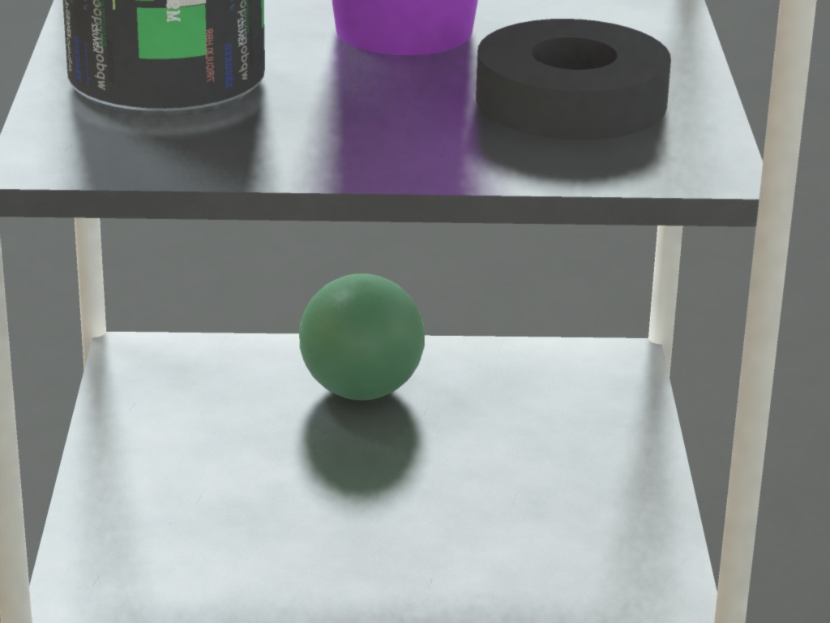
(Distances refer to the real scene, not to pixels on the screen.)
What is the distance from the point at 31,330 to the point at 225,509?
56.5 centimetres

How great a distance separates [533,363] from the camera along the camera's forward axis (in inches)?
39.44

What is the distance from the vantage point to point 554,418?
37.77 inches

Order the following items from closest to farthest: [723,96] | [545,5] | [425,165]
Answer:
[425,165] < [723,96] < [545,5]

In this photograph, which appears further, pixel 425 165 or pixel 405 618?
pixel 405 618

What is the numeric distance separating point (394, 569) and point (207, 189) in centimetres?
20.2

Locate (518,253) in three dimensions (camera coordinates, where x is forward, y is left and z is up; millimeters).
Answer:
(1535, -74, 42)

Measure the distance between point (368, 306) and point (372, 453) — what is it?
65 millimetres

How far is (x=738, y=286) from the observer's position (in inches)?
58.92

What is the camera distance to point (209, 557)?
0.860 meters

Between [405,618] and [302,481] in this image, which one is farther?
[302,481]

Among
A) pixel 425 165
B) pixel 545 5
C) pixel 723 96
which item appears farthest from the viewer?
pixel 545 5

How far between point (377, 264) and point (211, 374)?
0.537 meters

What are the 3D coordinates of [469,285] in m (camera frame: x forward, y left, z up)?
(1.490, -0.038, 0.018)

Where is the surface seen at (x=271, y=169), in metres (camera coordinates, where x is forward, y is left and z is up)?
(0.743, 0.050, 0.049)

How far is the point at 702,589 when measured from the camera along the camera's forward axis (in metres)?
0.848

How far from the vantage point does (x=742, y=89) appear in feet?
5.940

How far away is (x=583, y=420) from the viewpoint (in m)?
0.958

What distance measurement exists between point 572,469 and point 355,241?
645 mm

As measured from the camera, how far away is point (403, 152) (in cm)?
75.8

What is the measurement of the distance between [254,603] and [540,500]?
138 mm

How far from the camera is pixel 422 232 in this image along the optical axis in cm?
156.2

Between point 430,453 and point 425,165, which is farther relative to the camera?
point 430,453
